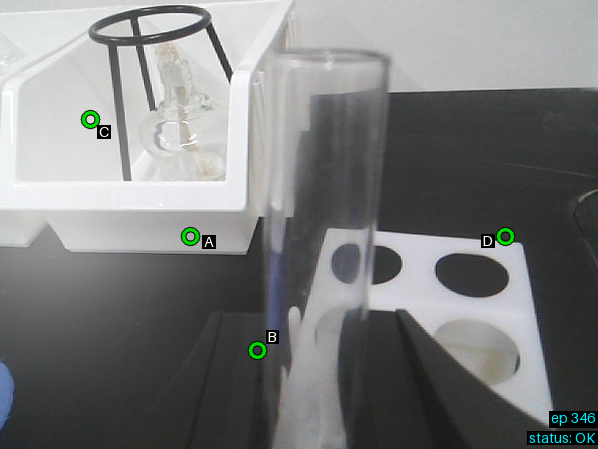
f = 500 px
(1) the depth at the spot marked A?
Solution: Roughly 0.323 metres.
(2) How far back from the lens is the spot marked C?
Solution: Roughly 0.371 metres.
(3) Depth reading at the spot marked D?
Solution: Roughly 0.328 metres.
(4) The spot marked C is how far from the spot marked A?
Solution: Roughly 0.129 metres.
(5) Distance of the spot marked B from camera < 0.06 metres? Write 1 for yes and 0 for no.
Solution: 0
